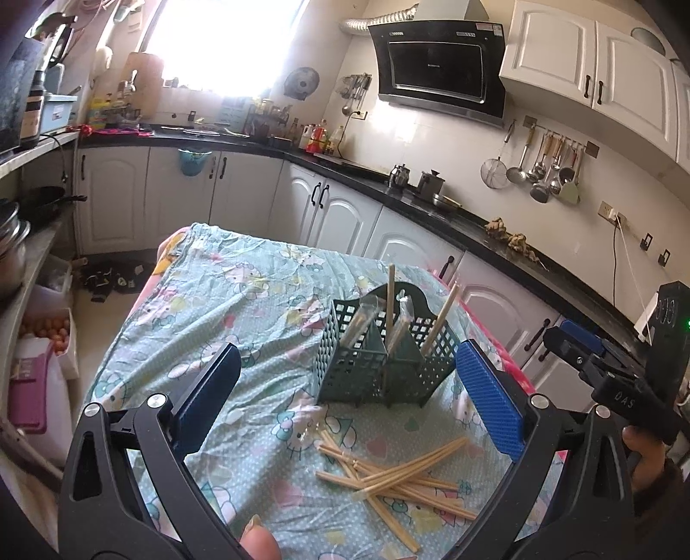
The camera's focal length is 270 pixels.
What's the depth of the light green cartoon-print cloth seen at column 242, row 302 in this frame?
43.7 cm
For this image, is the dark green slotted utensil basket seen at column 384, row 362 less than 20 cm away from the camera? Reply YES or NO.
NO
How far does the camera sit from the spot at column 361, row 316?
21.8 cm
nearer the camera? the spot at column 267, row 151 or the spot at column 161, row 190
the spot at column 161, row 190
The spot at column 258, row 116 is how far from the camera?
162.8 cm
